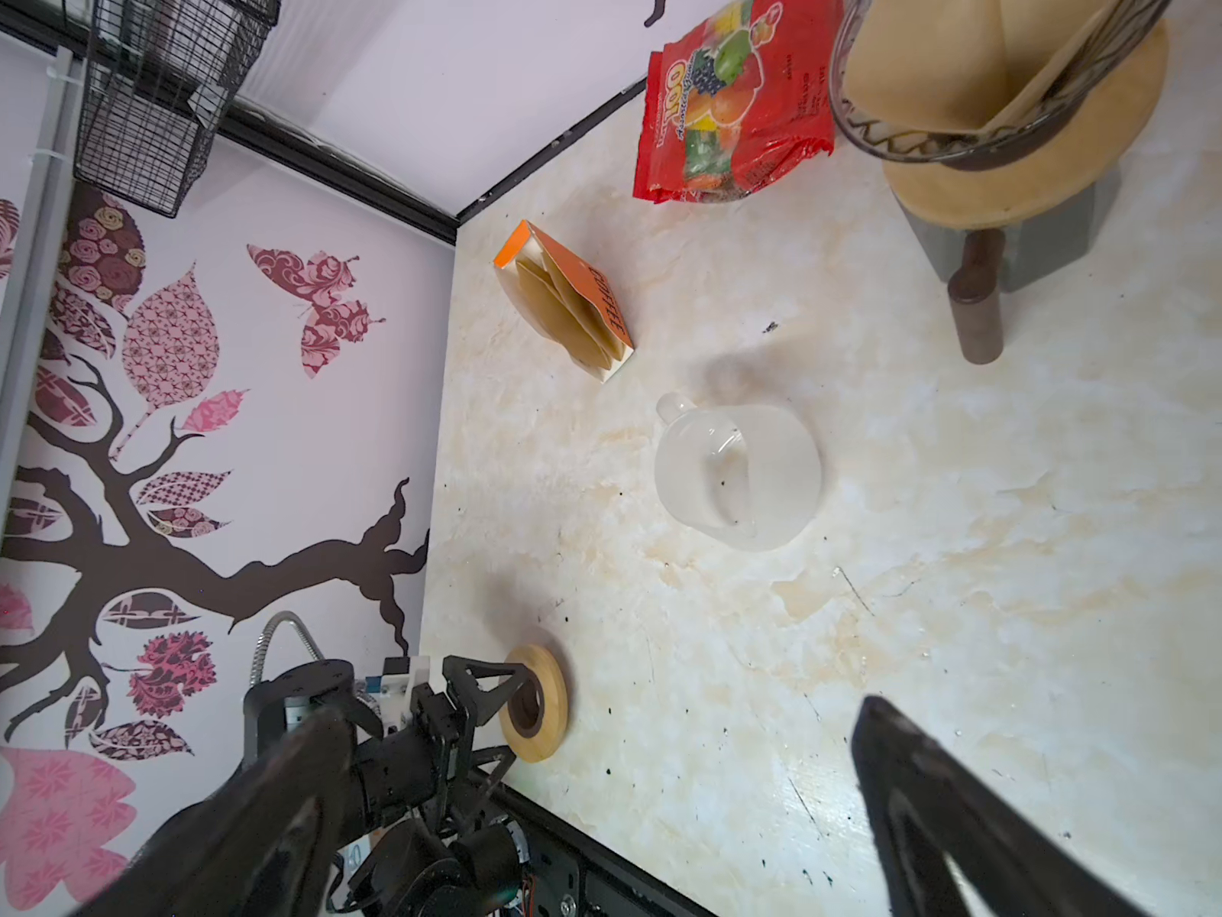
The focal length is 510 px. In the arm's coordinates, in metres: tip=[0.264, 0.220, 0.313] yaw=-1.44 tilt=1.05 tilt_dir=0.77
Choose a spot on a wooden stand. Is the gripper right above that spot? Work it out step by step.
Wooden stand: at (1036, 166)
Spot straight below the gripper: (971, 641)
Error right in the image ≈ 0.081 m
Error up in the image ≈ 0.183 m
Image right, in the arm's axes = (cos(yaw), sin(yaw)) = (cos(-1.44), sin(-1.44)) = (0.130, -0.991)
Image up, in the arm's axes = (-sin(yaw), cos(yaw)) = (0.991, 0.130)
Move = error right * image right + error up * image up = 0.081 * (0.130, -0.991) + 0.183 * (0.991, 0.130) = (0.192, -0.056) m
Goal = tip + move = (0.264, 0.220) + (0.192, -0.056) = (0.456, 0.164) m
Length of the move = sqrt(0.192^2 + (-0.056)^2) = 0.200 m
Lined up (within 0.02 m)? 0.200 >= 0.02, so no
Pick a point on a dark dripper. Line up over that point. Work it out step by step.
Dark dripper: at (910, 144)
Spot straight below the gripper: (971, 641)
Error right in the image ≈ 0.048 m, after correcting for the viewing angle (in raw pixels, the point is left of the landing spot)
Error up in the image ≈ 0.180 m
Image right, in the arm's axes = (cos(yaw), sin(yaw)) = (cos(-1.44), sin(-1.44)) = (0.130, -0.991)
Image up, in the arm's axes = (-sin(yaw), cos(yaw)) = (0.991, 0.130)
Move = error right * image right + error up * image up = 0.048 * (0.130, -0.991) + 0.180 * (0.991, 0.130) = (0.185, -0.024) m
Goal = tip + move = (0.264, 0.220) + (0.185, -0.024) = (0.449, 0.196) m
Length of the move = sqrt(0.185^2 + (-0.024)^2) = 0.187 m
Lined up before moving (within 0.02 m)? 0.187 >= 0.02, so no
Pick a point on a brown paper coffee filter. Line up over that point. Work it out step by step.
Brown paper coffee filter: at (941, 71)
Spot straight below the gripper: (971, 641)
Error right in the image ≈ 0.060 m, after correcting for the viewing angle (in raw pixels, the point is left of the landing spot)
Error up in the image ≈ 0.227 m
Image right, in the arm's axes = (cos(yaw), sin(yaw)) = (cos(-1.44), sin(-1.44)) = (0.130, -0.991)
Image up, in the arm's axes = (-sin(yaw), cos(yaw)) = (0.991, 0.130)
Move = error right * image right + error up * image up = 0.060 * (0.130, -0.991) + 0.227 * (0.991, 0.130) = (0.233, -0.030) m
Goal = tip + move = (0.264, 0.220) + (0.233, -0.030) = (0.497, 0.190) m
Length of the move = sqrt(0.233^2 + (-0.030)^2) = 0.235 m
Lined up before moving (within 0.02 m)? 0.235 >= 0.02, so no
